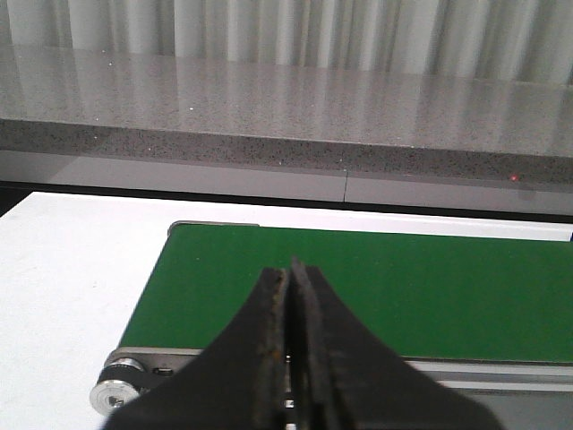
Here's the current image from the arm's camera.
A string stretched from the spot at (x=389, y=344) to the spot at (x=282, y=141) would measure 33 cm.
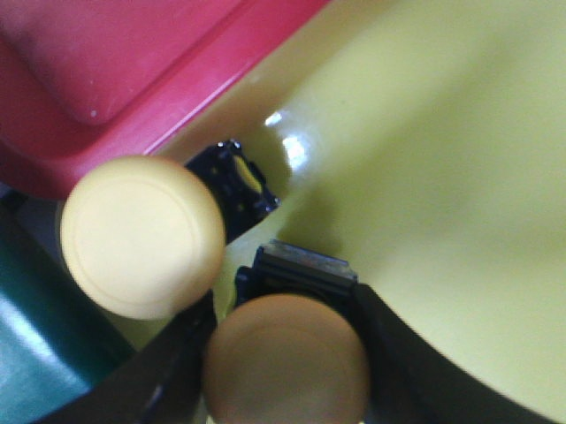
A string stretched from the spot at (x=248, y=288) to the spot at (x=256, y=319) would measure 2 cm.
